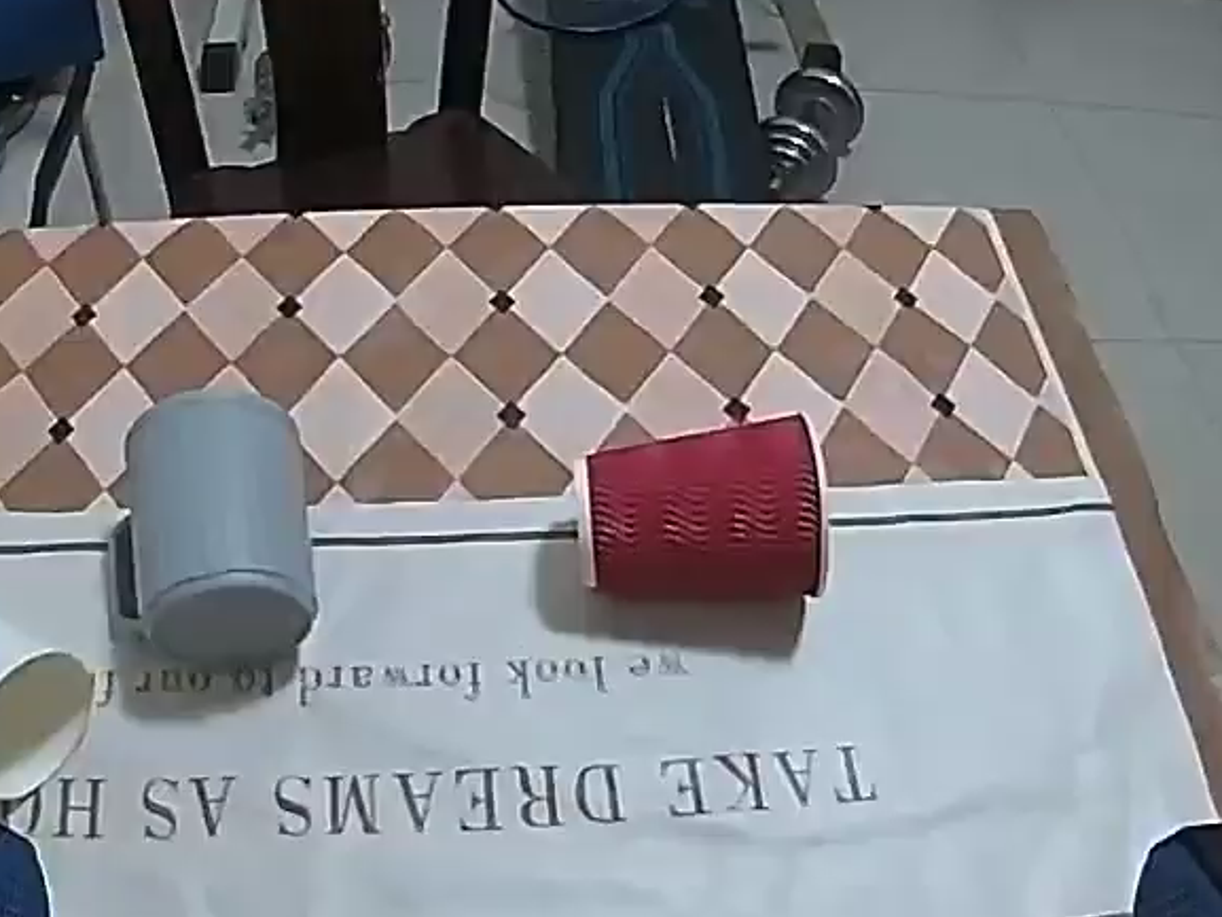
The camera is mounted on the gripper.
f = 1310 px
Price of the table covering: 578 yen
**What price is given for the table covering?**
578 yen

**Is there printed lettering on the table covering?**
Yes, there is.

**I'd like to know the width of the red ribbed paper cup near column 706, row 513. Answer in inches.**
4.1

**What's the distance from my viewpoint to the grey mug near column 219, row 524? Answer in inches.**
20.5

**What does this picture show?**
A table with a diamond-patterned and white printed covering holds a grey mug and a red cup, with chair parts and a tiled floor behind it.

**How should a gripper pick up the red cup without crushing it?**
Grip its sides gently.

**How long is the grey mug near column 219, row 524 physically? Answer in inches.**
4.8

